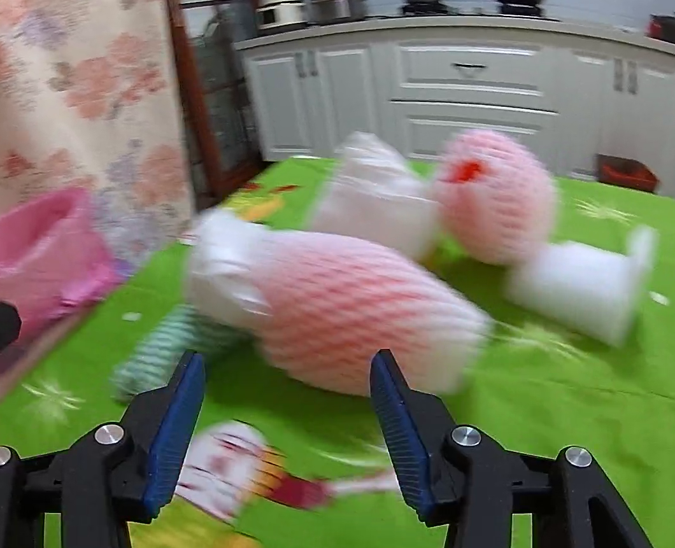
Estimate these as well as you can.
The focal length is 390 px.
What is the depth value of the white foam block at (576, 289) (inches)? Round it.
8in
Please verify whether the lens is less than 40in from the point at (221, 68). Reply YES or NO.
NO
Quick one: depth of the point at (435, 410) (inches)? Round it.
4in
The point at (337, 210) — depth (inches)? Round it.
9in
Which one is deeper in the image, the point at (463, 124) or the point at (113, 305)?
the point at (463, 124)
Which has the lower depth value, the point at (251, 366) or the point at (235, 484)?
the point at (235, 484)
